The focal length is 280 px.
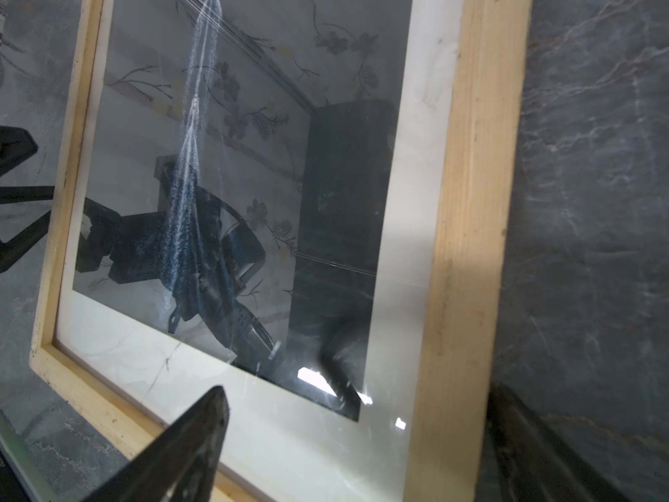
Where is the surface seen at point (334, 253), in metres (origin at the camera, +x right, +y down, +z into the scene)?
(0.001, 0.001, 0.127)

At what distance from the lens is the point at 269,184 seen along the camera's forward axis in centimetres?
14.7

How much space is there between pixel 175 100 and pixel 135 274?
11.2 cm

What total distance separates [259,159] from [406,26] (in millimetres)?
89

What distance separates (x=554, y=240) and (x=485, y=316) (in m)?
0.034

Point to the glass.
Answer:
[248, 174]

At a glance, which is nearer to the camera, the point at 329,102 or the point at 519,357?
the point at 519,357

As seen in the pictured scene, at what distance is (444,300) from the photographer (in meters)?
0.091

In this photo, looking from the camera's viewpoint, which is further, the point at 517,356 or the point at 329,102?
the point at 329,102

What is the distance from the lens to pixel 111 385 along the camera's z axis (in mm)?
215

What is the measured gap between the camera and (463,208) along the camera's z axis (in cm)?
8.9

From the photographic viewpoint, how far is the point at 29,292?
32.6 cm

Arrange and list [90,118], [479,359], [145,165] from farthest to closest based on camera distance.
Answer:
[90,118] → [145,165] → [479,359]

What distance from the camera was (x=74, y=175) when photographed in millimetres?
254

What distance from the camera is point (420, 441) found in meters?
0.094

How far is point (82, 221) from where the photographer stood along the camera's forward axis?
24.6cm

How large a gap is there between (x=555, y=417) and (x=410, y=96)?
0.115m

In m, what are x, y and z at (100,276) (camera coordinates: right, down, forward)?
(-0.175, 0.017, 0.229)
